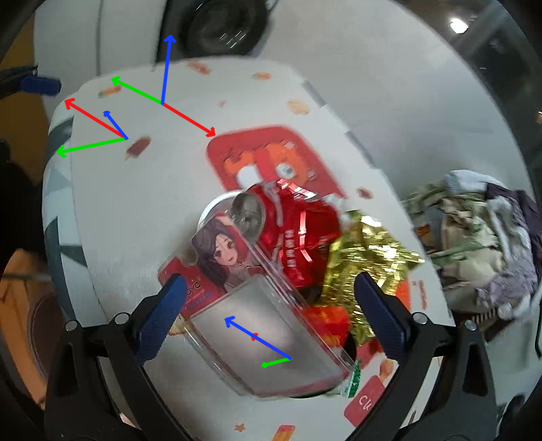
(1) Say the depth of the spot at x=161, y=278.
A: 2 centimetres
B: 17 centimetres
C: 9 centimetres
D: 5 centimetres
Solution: B
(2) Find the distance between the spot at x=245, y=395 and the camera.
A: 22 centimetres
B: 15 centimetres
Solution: B
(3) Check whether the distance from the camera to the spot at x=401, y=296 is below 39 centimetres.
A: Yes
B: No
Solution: A
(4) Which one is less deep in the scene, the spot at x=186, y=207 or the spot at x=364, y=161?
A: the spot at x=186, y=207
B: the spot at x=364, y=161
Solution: A
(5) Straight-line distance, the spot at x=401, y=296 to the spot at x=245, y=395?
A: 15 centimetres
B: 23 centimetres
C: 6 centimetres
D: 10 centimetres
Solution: B
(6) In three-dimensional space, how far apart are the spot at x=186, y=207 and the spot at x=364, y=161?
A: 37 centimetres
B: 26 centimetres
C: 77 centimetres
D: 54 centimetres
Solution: A
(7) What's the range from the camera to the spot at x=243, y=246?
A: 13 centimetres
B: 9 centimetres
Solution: A
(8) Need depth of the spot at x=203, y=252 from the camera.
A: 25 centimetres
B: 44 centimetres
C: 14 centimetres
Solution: C
